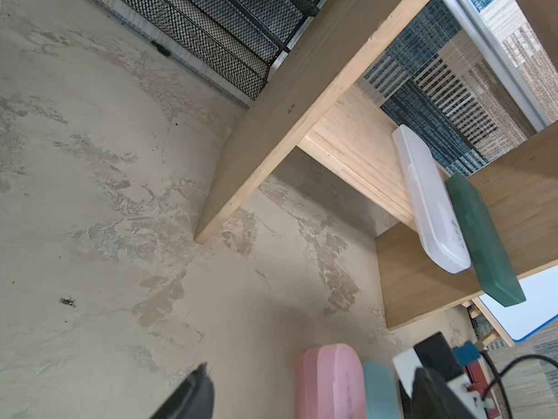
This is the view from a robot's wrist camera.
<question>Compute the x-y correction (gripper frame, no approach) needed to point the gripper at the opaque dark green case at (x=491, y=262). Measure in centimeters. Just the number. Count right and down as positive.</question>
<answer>(+22.5, +14.7)</answer>
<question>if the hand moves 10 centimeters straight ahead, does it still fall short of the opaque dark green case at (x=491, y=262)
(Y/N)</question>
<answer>Y.</answer>
